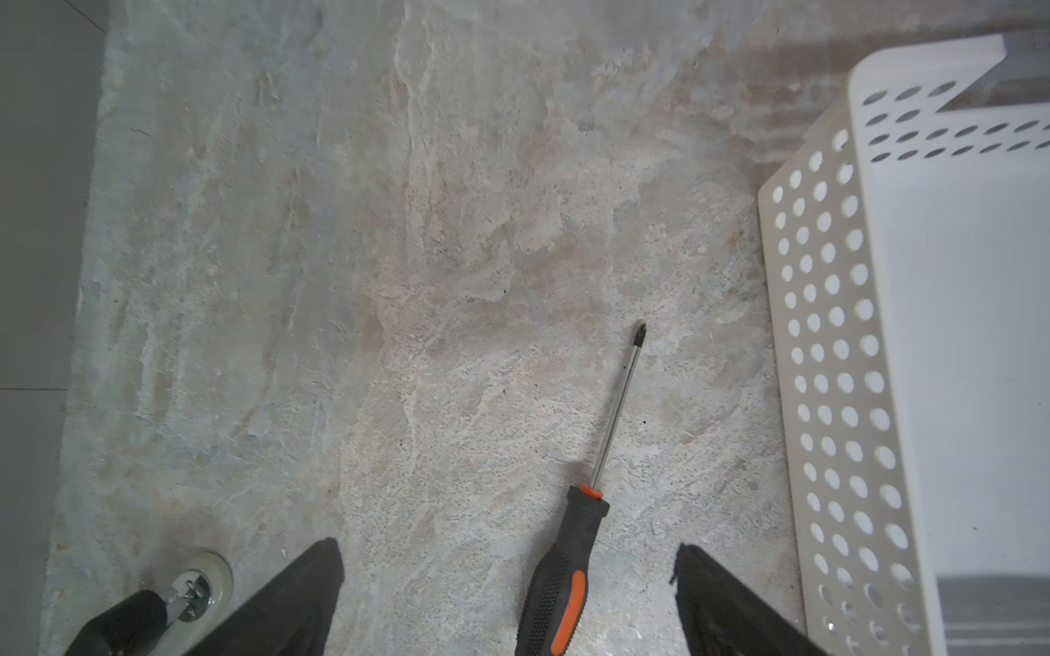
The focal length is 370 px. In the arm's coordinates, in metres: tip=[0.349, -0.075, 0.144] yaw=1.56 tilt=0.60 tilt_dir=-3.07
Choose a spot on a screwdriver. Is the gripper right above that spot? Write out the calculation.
Screwdriver: pixel (555, 597)
Spot straight below the gripper: (522, 457)
Error right in the image: about 0.019 m
Error up in the image: about -0.065 m
Image right, in the arm's axes = (cos(yaw), sin(yaw)) = (cos(1.56), sin(1.56)) = (0.011, 1.000)
Image up, in the arm's axes = (-sin(yaw), cos(yaw)) = (-1.000, 0.011)
Move = error right * image right + error up * image up = 0.019 * (0.011, 1.000) + (-0.065) * (-1.000, 0.011) = (0.065, 0.018) m
New position = tip + move = (0.349, -0.075) + (0.065, 0.018) = (0.414, -0.057) m
Length of the move = sqrt(0.065^2 + 0.018^2) = 0.067 m
Lined up (within 0.02 m)? 0.067 >= 0.02, so no
